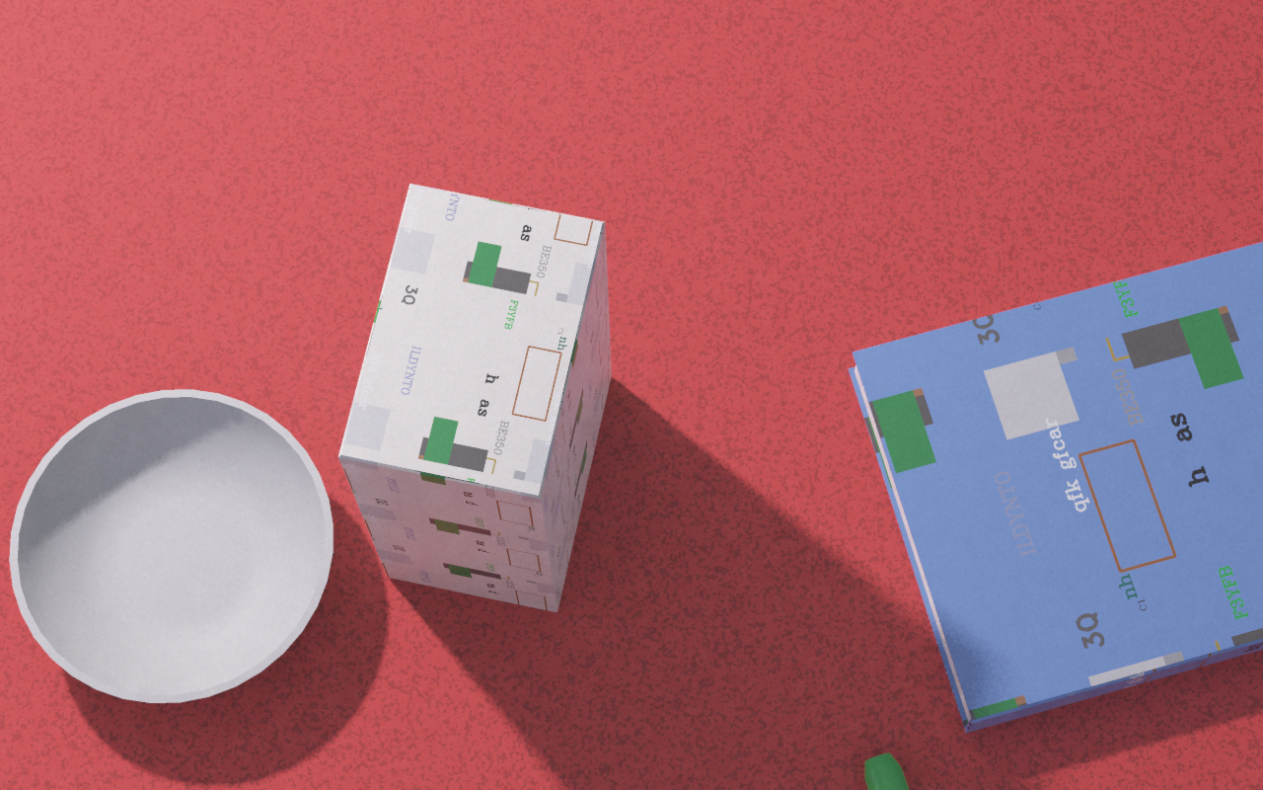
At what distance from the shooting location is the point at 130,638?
0.930 meters

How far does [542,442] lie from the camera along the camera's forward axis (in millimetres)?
791

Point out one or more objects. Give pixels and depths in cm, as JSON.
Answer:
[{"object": "bowl", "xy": [171, 546], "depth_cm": 94.2}]

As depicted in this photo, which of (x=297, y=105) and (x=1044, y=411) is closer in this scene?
(x=1044, y=411)

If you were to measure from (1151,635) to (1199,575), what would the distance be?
3.0cm

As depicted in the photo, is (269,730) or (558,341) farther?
(269,730)

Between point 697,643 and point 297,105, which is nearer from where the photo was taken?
point 697,643

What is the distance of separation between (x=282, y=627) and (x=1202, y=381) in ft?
1.182

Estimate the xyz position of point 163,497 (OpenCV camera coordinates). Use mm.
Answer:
(-180, 39, 948)

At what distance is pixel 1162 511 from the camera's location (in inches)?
36.50

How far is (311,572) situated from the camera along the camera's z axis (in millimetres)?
923

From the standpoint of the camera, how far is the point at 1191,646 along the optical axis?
2.989 ft

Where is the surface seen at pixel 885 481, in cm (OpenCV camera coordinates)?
(9.8, 3.3, 95.2)

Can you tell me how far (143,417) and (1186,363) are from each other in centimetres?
39.8

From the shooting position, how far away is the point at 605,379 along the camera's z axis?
0.941m

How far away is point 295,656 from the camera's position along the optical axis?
3.061ft

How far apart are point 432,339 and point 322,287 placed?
188 mm

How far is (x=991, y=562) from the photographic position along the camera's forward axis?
3.022ft
